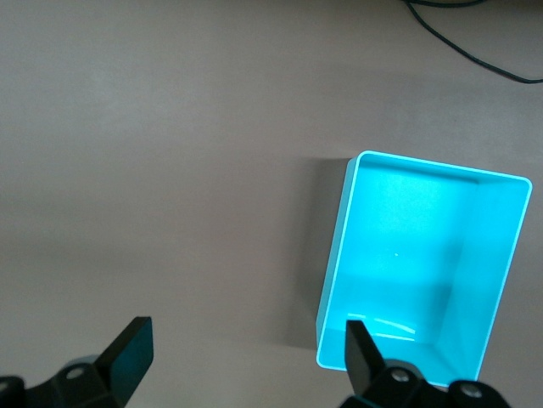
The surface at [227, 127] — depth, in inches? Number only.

21

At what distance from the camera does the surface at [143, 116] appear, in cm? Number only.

53

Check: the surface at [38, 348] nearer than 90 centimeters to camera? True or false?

true

